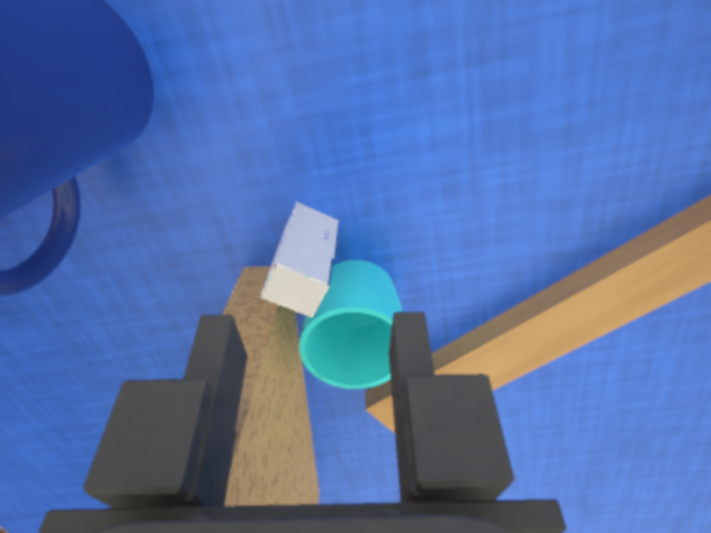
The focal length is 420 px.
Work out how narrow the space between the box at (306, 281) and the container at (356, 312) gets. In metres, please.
0.008

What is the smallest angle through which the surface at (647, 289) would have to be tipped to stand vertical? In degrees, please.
90

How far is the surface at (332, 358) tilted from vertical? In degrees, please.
2

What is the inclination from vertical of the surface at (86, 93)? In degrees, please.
0

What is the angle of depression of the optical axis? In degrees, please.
58

